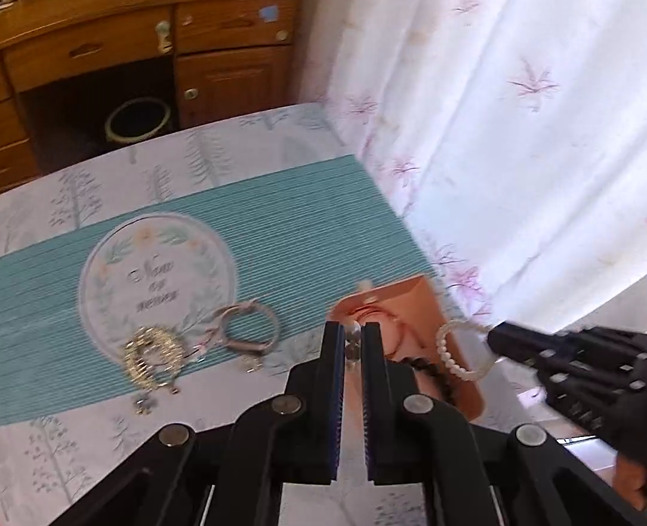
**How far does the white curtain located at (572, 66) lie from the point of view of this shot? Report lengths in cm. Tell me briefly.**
About 29.5 cm.

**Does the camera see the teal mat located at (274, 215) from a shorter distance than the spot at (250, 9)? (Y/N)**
Y

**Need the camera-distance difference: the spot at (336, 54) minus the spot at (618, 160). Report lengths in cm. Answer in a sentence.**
The spot at (336, 54) is 41.4 cm farther back.

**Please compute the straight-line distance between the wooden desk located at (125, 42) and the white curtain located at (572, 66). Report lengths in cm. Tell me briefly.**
roughly 96.0 cm

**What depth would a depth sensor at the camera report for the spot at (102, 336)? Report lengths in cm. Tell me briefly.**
Approximately 36.5 cm.

